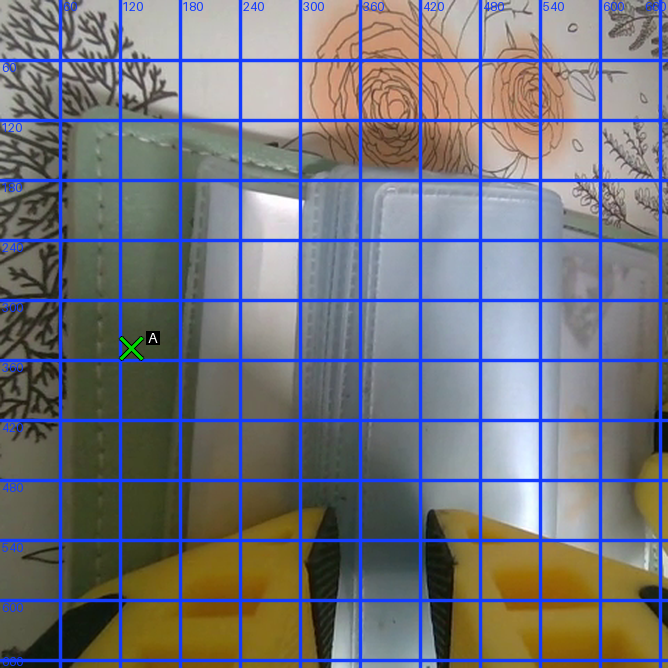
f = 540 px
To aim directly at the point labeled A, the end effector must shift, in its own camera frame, up.
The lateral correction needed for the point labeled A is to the left.
